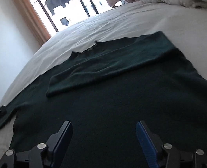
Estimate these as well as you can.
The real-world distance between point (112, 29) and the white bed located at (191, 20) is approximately 15.9 inches.
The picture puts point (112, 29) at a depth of 22.6 inches.
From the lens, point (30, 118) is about 10.1 inches away.
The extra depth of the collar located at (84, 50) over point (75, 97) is 8.1 inches.
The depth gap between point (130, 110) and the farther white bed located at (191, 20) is 7.6 inches.
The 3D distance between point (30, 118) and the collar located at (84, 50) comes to 12.7 inches.
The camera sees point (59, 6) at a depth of 90.8 inches.
